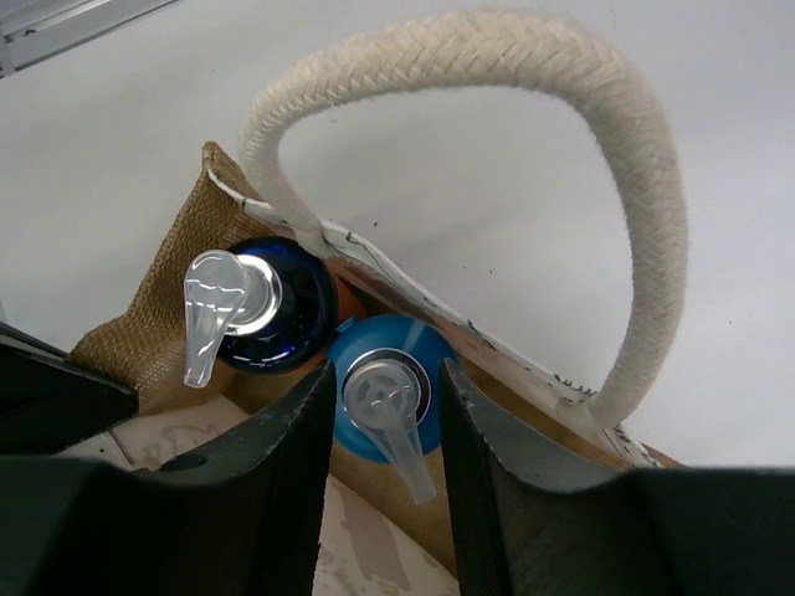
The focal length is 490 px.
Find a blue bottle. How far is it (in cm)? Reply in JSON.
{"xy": [388, 356], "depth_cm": 16.1}
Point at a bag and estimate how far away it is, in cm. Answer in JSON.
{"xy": [523, 50], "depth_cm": 6.1}
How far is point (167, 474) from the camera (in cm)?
6.6
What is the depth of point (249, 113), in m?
0.096
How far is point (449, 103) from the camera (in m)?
0.338
